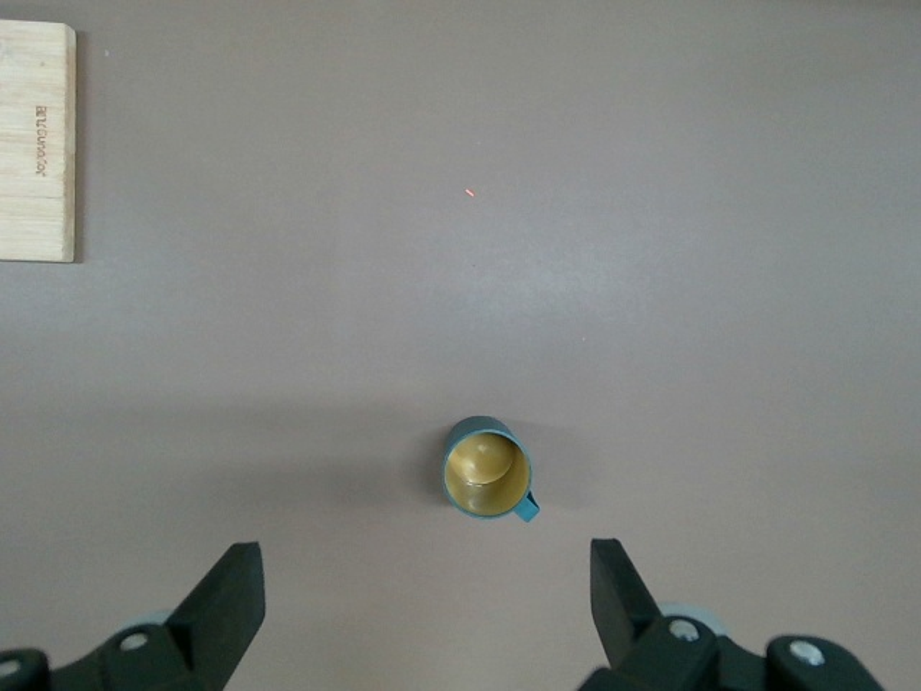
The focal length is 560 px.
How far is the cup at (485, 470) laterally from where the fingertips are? right by 4cm
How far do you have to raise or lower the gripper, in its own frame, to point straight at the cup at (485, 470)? down by 12cm
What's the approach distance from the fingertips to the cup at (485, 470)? around 42cm
